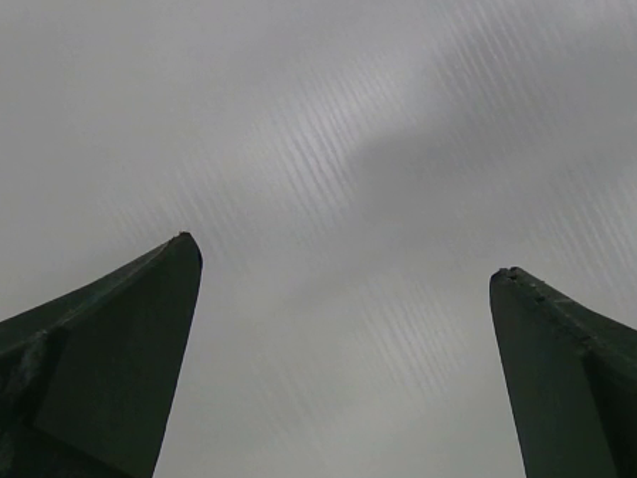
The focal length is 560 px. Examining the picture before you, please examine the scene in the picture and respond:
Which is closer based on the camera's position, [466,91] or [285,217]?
[466,91]

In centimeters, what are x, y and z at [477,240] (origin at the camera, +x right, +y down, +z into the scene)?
(7.5, 0.1, 25.9)

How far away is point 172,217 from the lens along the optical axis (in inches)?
11.46

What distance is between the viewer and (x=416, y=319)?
0.28 meters

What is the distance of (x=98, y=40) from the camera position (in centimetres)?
27.6

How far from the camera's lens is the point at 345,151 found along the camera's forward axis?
26.2 centimetres

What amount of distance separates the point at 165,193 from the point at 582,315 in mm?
230

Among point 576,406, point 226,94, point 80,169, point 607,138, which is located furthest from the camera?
point 80,169

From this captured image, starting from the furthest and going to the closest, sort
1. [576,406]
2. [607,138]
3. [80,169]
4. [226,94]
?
[80,169]
[226,94]
[607,138]
[576,406]

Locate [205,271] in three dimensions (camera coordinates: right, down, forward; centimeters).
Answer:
(-5.8, 1.7, 29.5)

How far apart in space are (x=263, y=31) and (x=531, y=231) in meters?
0.16

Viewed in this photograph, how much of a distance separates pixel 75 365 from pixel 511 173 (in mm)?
206

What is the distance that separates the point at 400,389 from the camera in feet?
0.94

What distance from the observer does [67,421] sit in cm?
9.2

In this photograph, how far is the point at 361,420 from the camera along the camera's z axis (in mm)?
296

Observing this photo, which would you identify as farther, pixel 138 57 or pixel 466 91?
pixel 138 57

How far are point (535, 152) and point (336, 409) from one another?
0.543 ft

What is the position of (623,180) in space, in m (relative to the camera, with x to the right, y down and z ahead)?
(0.137, -0.026, 0.237)

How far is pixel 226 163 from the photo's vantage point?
27.7cm

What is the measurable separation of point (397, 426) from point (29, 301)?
0.706 feet

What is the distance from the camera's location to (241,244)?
28.6cm

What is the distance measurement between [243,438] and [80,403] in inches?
9.24

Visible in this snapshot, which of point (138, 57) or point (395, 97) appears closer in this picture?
point (395, 97)
